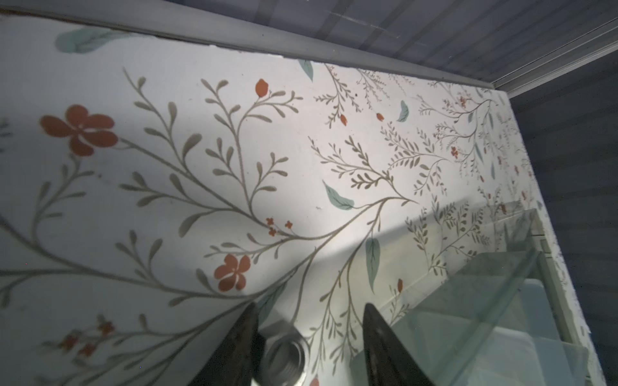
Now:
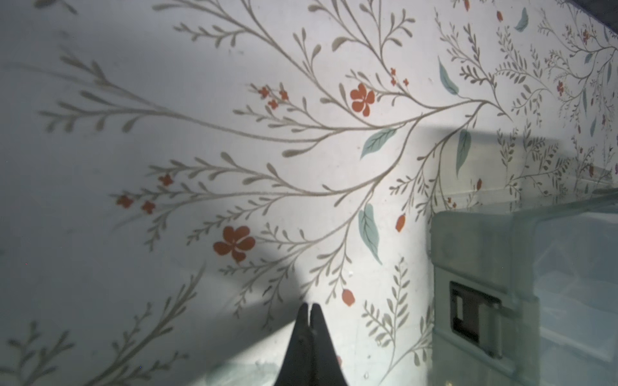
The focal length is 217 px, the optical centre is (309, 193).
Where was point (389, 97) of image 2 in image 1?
[270, 251]
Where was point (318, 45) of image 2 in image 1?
[157, 240]
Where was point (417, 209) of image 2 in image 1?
[332, 359]
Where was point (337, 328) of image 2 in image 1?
out of view
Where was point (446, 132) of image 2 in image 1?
[349, 252]
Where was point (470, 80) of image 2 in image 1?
[364, 186]
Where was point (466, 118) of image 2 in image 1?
[369, 225]
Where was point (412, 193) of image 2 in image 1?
[321, 343]
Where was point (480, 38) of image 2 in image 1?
[365, 144]
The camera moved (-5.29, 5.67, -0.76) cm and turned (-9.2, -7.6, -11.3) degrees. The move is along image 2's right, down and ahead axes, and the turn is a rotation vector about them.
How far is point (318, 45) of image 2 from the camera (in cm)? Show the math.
In image 1: (157, 240)
Lens distortion: small, but non-square pixels can throw off triangulation
Depth ≈ 10.1 cm
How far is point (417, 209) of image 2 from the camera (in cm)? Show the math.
In image 1: (332, 359)
Lens distortion: small, but non-square pixels can throw off triangulation
Depth ≈ 13.4 cm
